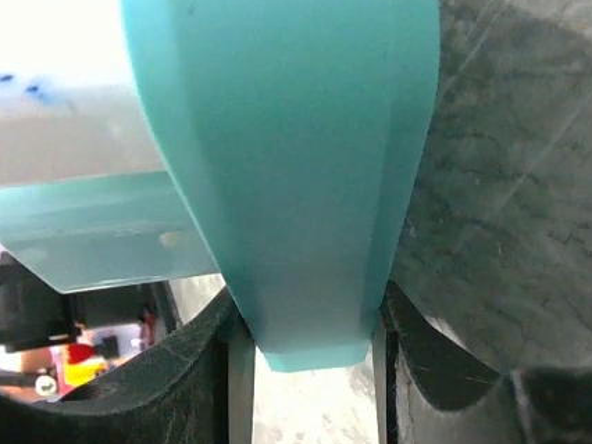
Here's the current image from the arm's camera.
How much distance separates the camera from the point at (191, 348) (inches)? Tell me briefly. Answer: The distance between the lens and the point at (191, 348) is 4.0in.
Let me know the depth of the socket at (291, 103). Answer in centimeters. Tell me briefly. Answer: The range from the camera to the socket at (291, 103) is 5.8cm.
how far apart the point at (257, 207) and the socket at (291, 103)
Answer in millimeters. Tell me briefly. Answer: The point at (257, 207) and the socket at (291, 103) are 20mm apart.
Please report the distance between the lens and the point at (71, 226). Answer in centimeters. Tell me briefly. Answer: From where the picture was taken, the point at (71, 226) is about 10.8cm away.
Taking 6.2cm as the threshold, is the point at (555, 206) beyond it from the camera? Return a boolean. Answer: true
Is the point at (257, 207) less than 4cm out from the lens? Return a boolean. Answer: false
